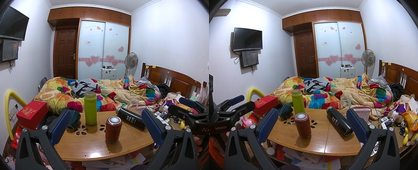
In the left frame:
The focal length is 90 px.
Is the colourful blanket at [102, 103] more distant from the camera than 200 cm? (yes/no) No.
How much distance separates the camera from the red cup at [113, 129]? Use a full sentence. From the viewpoint of this photo, the red cup at [113, 129] is 28.4 cm away.
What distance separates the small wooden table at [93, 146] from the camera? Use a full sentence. The distance between the lens and the small wooden table at [93, 146] is 29.4 cm.
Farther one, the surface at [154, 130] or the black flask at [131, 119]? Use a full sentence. Of the surface at [154, 130] and the black flask at [131, 119], the more remote from the camera is the black flask at [131, 119].
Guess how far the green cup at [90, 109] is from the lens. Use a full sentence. The scene depth at the green cup at [90, 109] is 39.8 cm.
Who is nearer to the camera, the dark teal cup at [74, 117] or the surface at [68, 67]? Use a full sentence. Comparing the dark teal cup at [74, 117] and the surface at [68, 67], the smaller distance from the camera belongs to the dark teal cup at [74, 117].
